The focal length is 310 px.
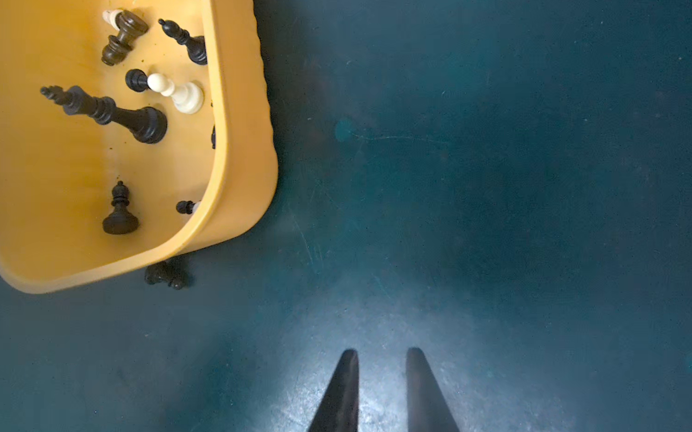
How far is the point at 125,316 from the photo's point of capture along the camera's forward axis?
0.825ft

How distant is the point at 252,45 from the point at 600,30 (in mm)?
207

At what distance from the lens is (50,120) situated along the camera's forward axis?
229 millimetres

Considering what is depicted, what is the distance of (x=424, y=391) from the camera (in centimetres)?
7.6

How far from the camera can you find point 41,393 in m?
0.27

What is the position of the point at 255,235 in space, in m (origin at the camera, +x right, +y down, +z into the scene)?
(-0.060, 0.012, 0.219)

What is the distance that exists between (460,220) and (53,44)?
0.31 metres

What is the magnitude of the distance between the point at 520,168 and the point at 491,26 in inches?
3.34

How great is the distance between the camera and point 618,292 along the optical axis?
149 millimetres

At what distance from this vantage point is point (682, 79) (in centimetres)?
14.4

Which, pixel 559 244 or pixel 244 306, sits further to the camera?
pixel 244 306

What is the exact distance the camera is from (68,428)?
10.19 inches

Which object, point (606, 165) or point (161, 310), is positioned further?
point (161, 310)

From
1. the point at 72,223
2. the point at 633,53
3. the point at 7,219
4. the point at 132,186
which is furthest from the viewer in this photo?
the point at 132,186

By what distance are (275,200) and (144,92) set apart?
0.472 feet

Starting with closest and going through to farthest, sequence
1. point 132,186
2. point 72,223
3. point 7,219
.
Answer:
point 7,219 → point 72,223 → point 132,186

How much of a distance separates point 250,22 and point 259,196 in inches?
4.27

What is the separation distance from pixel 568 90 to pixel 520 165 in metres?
0.05

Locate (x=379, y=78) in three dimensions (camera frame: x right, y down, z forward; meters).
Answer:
(0.023, -0.085, 0.198)

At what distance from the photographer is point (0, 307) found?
295mm

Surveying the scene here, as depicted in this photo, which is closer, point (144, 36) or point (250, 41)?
point (250, 41)

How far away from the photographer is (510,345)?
0.539 feet

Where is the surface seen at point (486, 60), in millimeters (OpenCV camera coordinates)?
(86, -88, 177)
